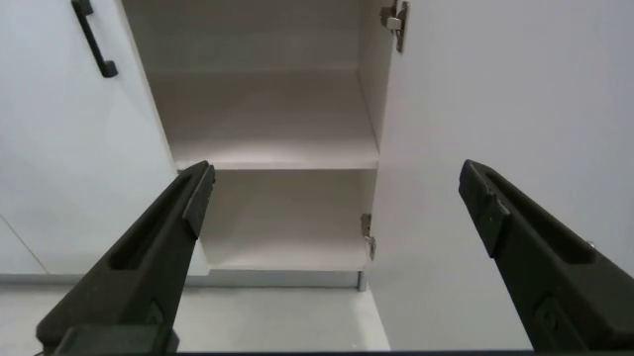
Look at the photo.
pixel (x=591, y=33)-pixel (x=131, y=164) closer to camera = pixel (x=591, y=33)
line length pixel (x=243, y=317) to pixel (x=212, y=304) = 0.09 m
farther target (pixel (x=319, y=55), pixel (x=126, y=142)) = pixel (x=319, y=55)
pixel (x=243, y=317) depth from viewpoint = 0.76 m
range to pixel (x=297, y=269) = 0.74 m
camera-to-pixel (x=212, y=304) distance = 0.79 m
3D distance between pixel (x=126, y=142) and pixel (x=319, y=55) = 0.57 m
